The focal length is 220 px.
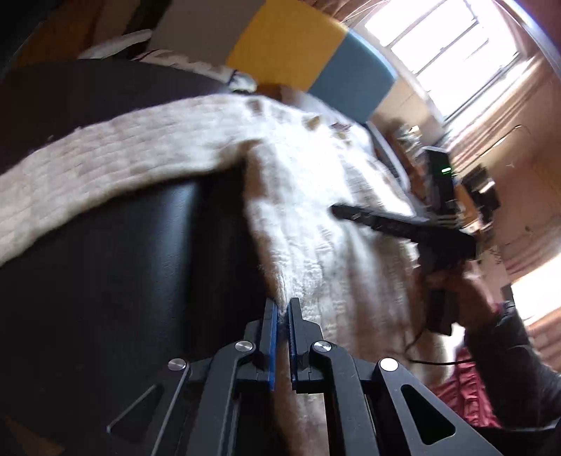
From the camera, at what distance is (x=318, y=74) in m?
0.73

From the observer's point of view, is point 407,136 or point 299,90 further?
point 407,136

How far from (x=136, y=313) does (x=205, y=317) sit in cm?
5.2

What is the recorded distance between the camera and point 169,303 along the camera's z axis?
141mm

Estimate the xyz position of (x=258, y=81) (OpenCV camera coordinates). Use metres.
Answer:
(-0.095, -0.704, 0.725)

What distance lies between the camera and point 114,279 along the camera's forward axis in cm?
12.4

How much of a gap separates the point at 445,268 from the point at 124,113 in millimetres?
442

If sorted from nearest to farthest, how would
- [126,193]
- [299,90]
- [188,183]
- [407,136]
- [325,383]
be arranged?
1. [325,383]
2. [126,193]
3. [188,183]
4. [299,90]
5. [407,136]

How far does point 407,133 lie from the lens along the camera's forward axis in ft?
3.79

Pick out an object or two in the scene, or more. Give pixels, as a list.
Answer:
- bright window (438,48)
- cluttered shelf (480,189)

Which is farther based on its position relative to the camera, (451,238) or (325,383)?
(451,238)

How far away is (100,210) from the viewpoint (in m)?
0.14

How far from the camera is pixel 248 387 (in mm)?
63

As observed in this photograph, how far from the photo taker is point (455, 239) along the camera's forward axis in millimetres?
168

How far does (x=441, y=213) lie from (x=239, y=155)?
226 millimetres

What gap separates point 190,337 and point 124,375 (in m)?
0.06

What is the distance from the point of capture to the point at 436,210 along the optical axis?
0.599ft

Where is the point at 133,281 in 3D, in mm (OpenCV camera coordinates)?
(-110, 26, 133)
